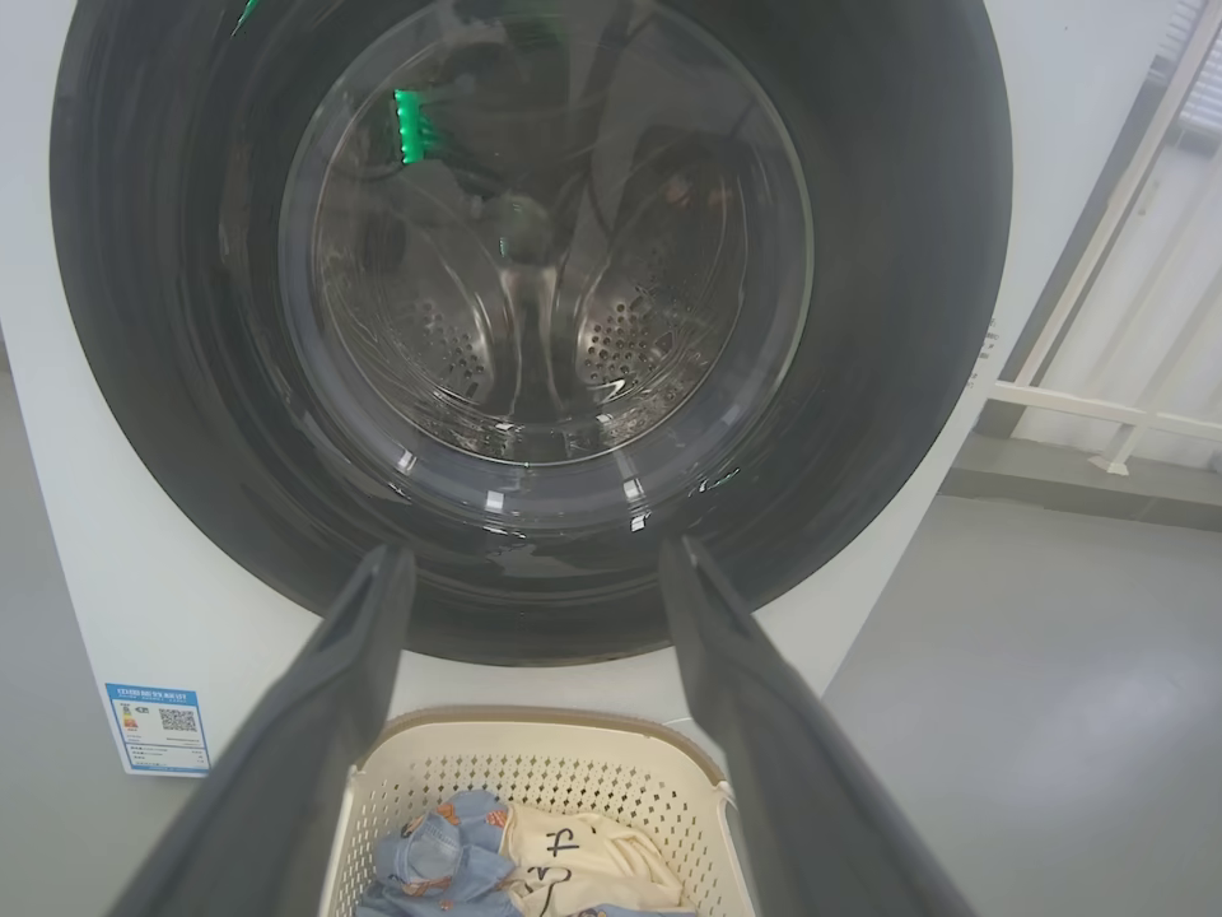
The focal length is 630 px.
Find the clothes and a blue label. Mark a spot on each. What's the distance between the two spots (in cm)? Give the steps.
Clothes: pixel (498, 867), depth ≈ 47.5 cm
Blue label: pixel (159, 730), depth ≈ 49.0 cm
Difference across the image ≈ 28.8 cm
Depth difference = 49.0 − 47.5 = 1.5 cm
Total distance = √(difference across the image² + depth difference²) = √(28.8² + 1.5²) = 28.8 cm
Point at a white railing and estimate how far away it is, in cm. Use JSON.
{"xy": [1179, 256], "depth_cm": 119.1}
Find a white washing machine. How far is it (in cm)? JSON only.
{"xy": [124, 562], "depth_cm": 40.4}
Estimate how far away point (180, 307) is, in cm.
31.1
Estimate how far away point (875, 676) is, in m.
0.822
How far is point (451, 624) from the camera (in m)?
0.417
